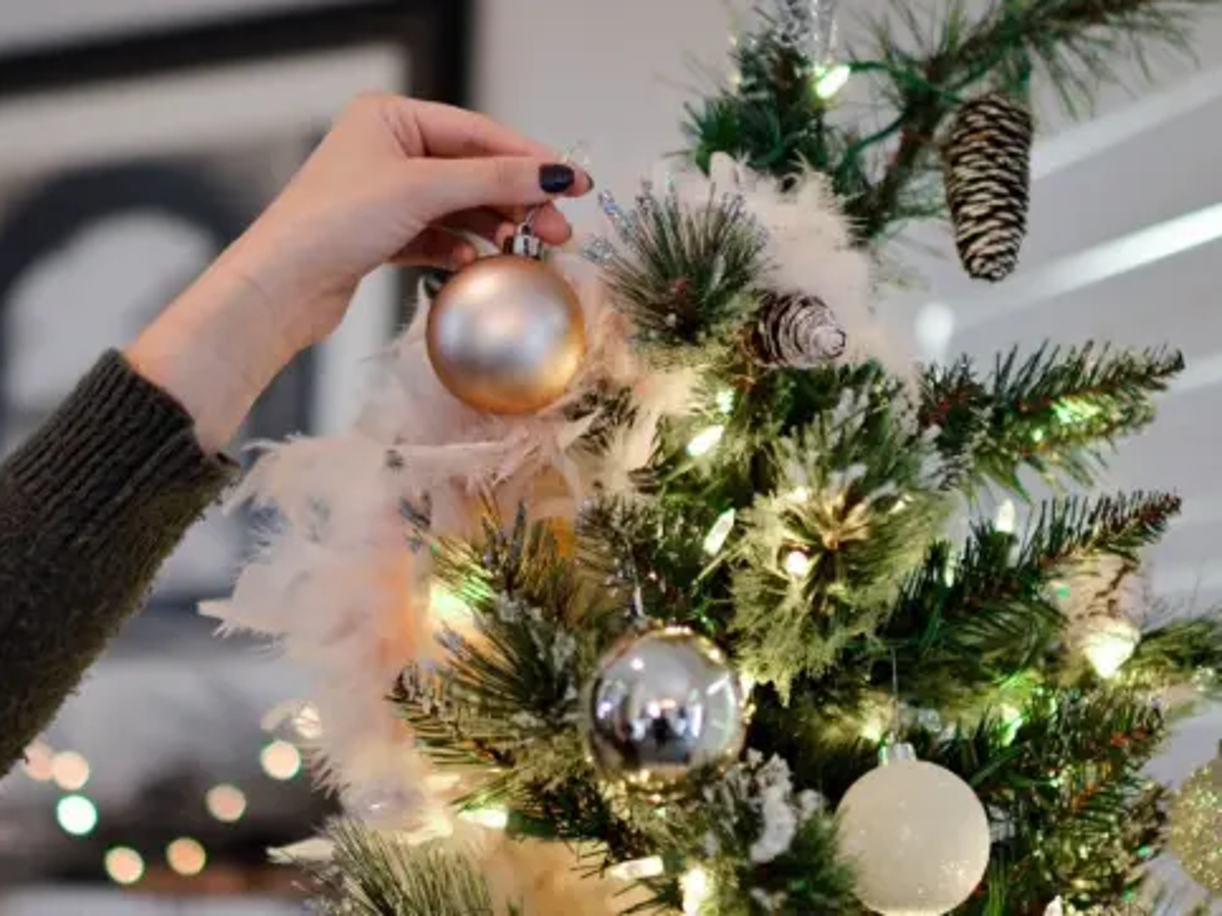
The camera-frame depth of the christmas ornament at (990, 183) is 31.4 in.
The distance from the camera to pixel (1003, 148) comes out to 31.5 in.
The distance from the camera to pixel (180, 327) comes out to 27.6 in.
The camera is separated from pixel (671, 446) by 29.2 in.
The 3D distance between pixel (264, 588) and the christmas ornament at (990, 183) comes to 12.9 in.
